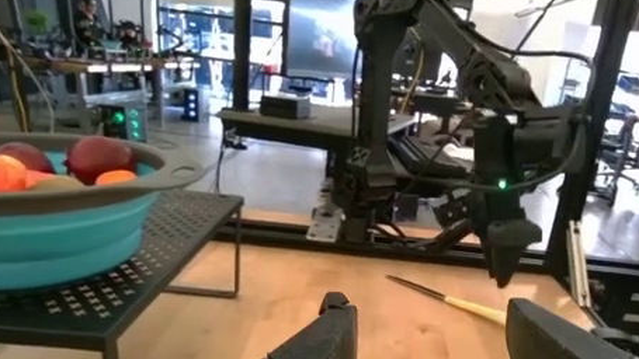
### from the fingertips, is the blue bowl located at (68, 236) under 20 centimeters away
No

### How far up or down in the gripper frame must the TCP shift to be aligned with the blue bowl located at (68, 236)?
Down 4.2 centimeters

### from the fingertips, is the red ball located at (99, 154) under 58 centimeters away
Yes

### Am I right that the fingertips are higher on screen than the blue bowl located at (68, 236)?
No

